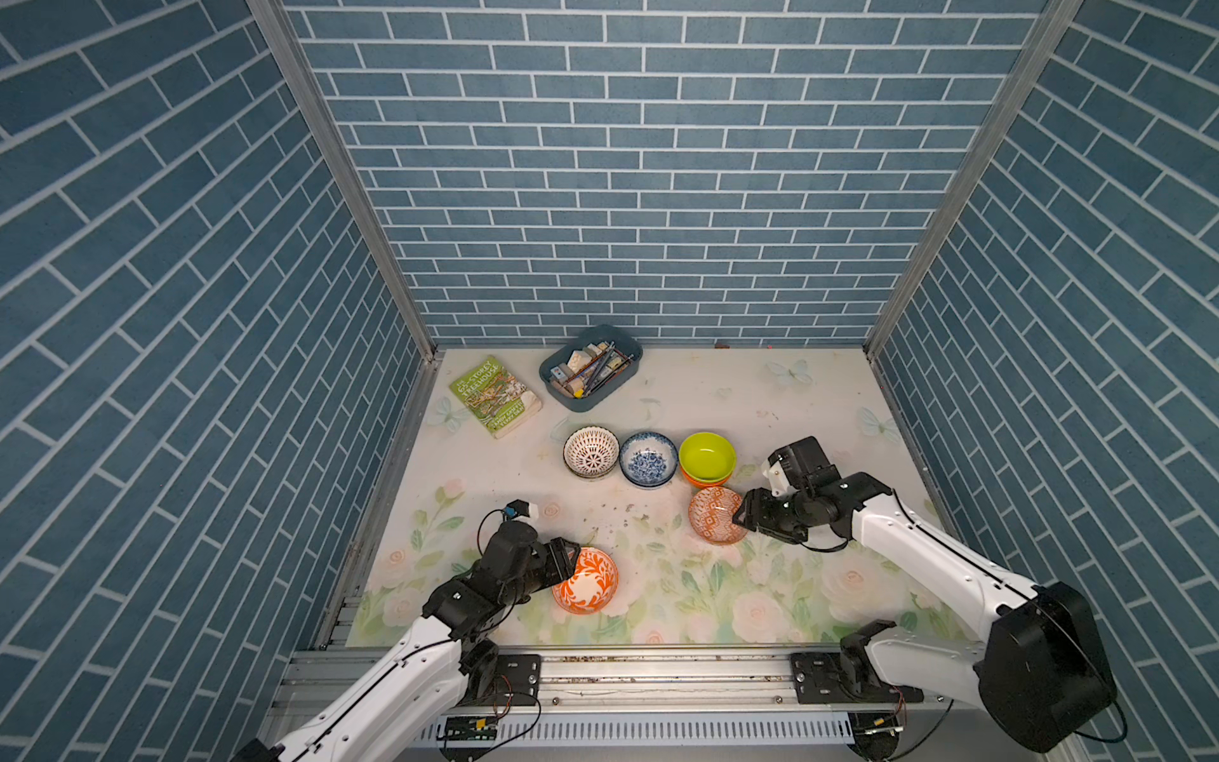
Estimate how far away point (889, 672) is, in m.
0.615
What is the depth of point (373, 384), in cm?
102.1
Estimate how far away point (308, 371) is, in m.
0.801
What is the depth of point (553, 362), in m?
1.136
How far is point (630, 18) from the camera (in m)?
0.724
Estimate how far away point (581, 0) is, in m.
0.713
